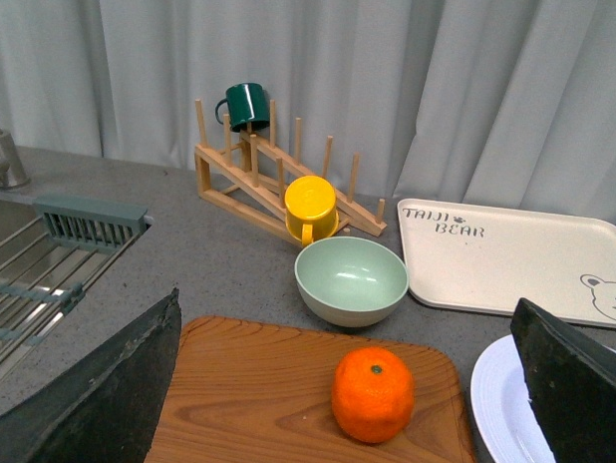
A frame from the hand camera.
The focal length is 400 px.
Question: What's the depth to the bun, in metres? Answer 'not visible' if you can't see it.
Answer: not visible

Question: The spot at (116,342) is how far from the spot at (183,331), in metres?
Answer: 0.387 m or so.

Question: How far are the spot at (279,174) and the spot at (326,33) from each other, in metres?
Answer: I get 0.244 m.

